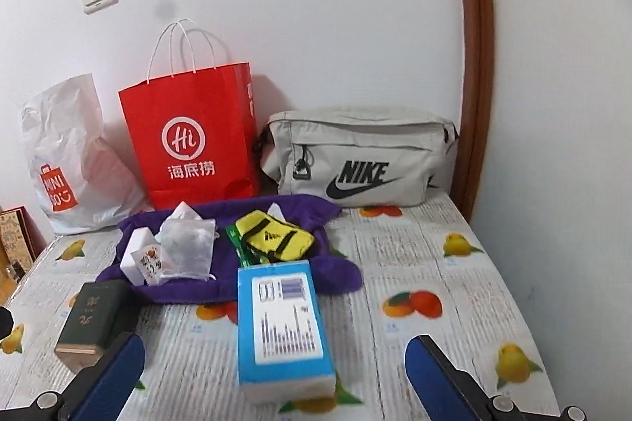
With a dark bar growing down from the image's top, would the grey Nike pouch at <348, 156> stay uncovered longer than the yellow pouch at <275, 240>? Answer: no
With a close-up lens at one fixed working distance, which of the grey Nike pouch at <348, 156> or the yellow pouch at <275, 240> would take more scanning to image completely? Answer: the grey Nike pouch
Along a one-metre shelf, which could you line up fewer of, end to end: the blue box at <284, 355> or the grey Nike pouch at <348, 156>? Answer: the grey Nike pouch
